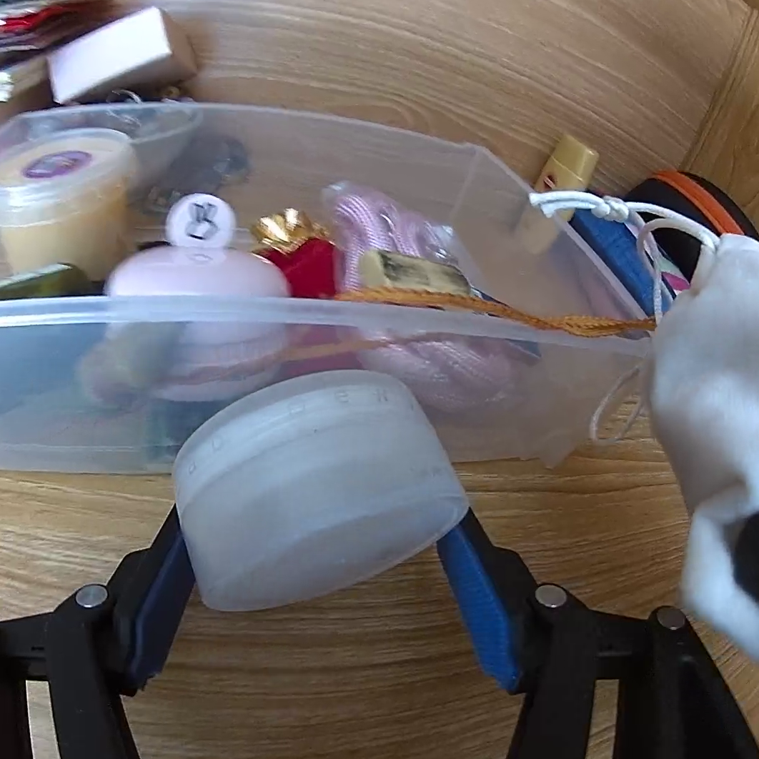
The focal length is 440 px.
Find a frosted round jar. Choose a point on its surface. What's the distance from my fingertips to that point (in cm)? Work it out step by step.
Where the fingertips would meet: at (322, 511), depth ≈ 13.1 cm
Frosted round jar: at (321, 482), depth ≈ 7.9 cm
Ahead = object depth - fingertip depth = 7.9 - 13.1 = -5.2 cm
Right of the fingertips ≈ 0.0 cm
Down from the fingertips ≈ -1.9 cm
Straight-line distance = √(ahead² + right² + down²) = √((-5.2)² + 0.0² + (-1.9)²) = 5.5 cm
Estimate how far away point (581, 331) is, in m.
0.11
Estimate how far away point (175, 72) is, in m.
0.20
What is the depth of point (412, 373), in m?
0.11
